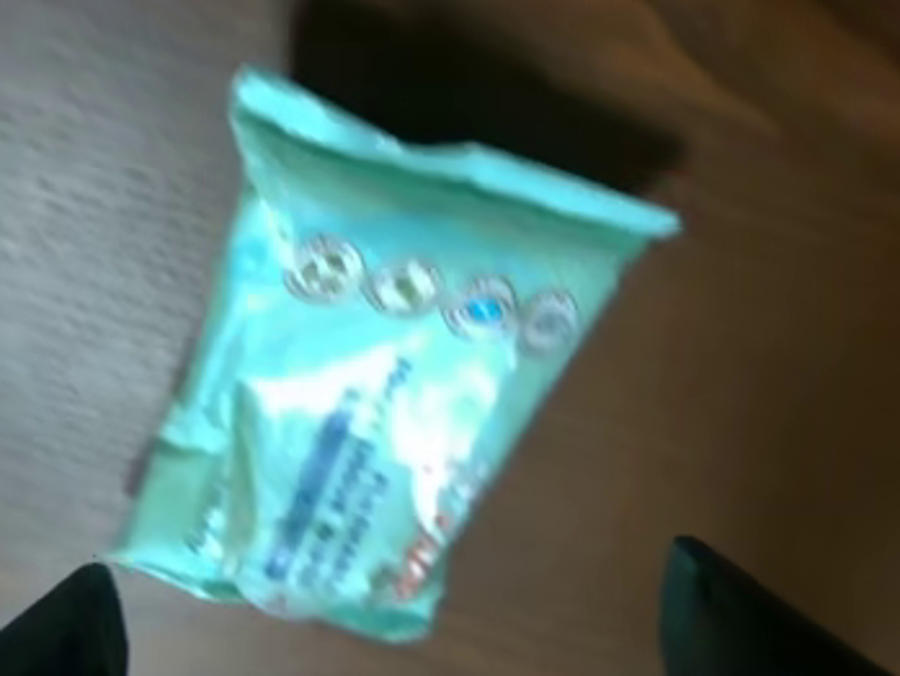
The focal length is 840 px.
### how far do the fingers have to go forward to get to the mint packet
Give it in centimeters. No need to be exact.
about 7 centimetres

